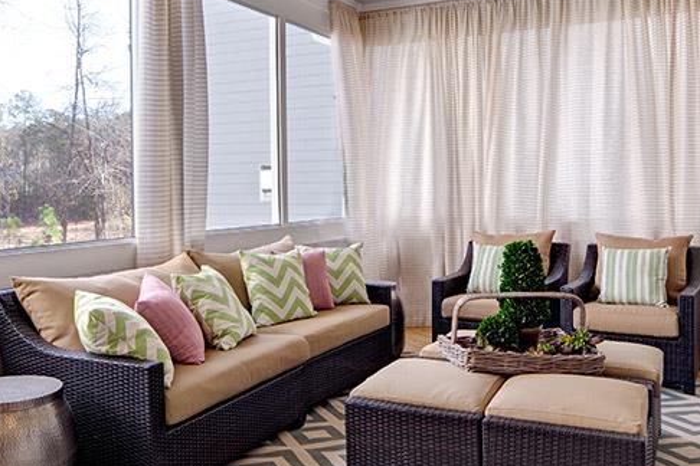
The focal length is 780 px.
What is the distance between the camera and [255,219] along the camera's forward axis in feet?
17.3

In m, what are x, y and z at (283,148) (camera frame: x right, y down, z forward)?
(-0.48, -0.59, 5.51)

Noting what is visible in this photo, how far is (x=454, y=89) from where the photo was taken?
613 cm

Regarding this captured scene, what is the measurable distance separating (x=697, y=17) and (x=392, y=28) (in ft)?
7.34

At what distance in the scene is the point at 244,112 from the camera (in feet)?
17.1

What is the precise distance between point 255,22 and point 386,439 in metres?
3.47

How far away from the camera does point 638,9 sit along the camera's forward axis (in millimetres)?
5553

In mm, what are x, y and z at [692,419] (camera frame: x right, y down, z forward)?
(1657, 909, 3880)

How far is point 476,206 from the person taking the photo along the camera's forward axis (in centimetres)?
609

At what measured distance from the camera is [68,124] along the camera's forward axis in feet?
12.2

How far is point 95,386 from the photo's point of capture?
2762mm

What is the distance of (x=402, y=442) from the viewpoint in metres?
2.65

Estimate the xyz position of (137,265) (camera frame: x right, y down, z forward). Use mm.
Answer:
(-1101, 167, 3986)

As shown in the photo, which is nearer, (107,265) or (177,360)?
(177,360)

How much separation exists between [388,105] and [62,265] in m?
3.45

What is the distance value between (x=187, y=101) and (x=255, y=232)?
115 centimetres

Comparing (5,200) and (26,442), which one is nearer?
(26,442)

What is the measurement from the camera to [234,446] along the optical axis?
3.17 m

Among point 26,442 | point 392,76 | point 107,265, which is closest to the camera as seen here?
point 26,442

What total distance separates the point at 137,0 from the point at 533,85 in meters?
3.08

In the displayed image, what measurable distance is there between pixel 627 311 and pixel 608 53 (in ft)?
6.71

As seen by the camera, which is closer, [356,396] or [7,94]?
[356,396]

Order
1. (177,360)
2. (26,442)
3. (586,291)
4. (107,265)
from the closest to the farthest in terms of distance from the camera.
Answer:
(26,442) < (177,360) < (107,265) < (586,291)
